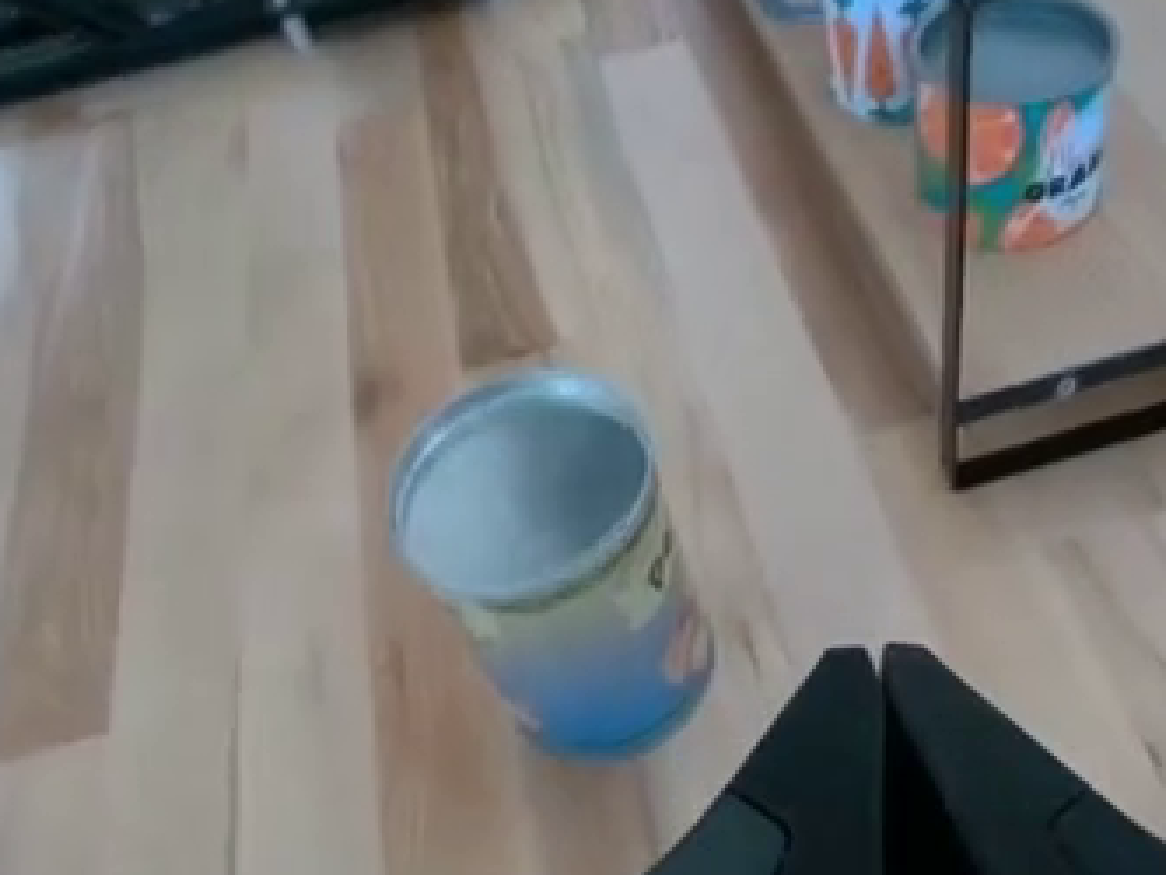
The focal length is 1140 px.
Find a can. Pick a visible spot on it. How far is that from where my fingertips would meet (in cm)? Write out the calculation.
Where the fingertips would meet: at (864, 702), depth ~ 10.9 cm
Can: at (533, 537), depth ~ 27.5 cm
Forward = object depth - fingertip depth = 27.5 - 10.9 = 16.6 cm
Right of the fingertips ~ -6.4 cm
Down from the fingertips ~ -1.2 cm
Straight-line distance = sqrt(forward**2 + right**2 + down**2) = sqrt(16.6**2 + (-6.4)**2 + (-1.2)**2) = 17.8 cm
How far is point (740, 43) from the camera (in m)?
0.55
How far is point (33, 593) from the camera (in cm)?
40.3
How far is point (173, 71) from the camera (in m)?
0.60
